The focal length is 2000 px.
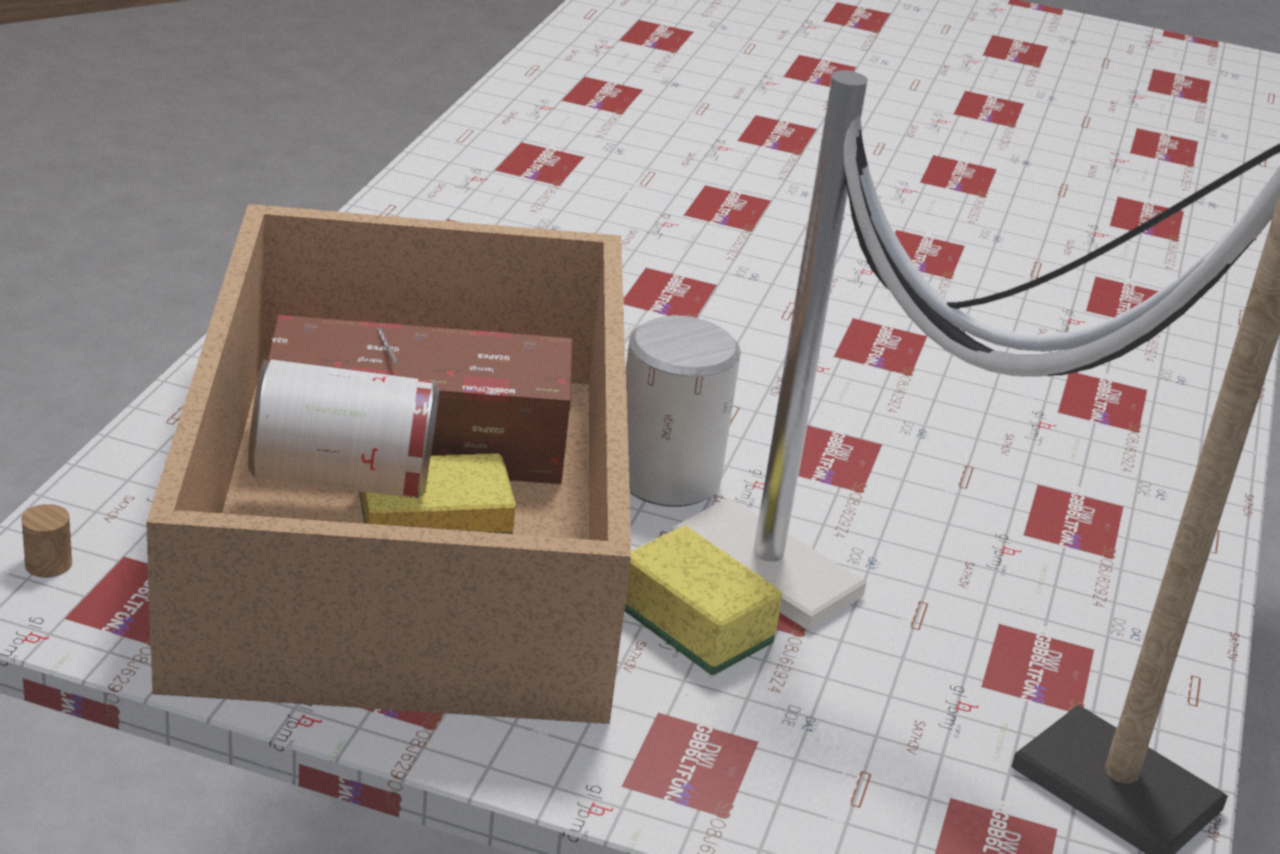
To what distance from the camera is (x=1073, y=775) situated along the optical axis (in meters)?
1.130

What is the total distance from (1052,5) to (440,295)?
3.955 meters

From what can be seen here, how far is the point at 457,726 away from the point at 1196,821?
0.416 meters

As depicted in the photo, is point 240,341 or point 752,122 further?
point 752,122

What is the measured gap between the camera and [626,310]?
156.0 cm

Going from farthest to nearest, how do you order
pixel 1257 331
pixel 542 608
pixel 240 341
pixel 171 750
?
pixel 171 750, pixel 240 341, pixel 542 608, pixel 1257 331

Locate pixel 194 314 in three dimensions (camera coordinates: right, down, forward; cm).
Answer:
(-74.3, -18.8, 333.3)

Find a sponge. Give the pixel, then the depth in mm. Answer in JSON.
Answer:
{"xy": [701, 600], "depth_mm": 1189}

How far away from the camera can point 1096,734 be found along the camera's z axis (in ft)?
3.815

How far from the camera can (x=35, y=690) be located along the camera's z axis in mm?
1148

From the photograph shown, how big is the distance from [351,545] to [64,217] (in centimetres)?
267.9

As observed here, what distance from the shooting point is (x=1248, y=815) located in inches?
100.58

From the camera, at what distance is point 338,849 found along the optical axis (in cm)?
233.9

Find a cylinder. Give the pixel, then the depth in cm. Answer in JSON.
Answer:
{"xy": [47, 540], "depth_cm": 119.3}

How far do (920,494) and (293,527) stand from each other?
491 mm

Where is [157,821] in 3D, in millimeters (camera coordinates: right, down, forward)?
(-567, 463, 2347)

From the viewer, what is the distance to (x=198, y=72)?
416.3 centimetres

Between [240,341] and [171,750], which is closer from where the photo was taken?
[240,341]

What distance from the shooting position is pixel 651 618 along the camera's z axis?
1.219 metres
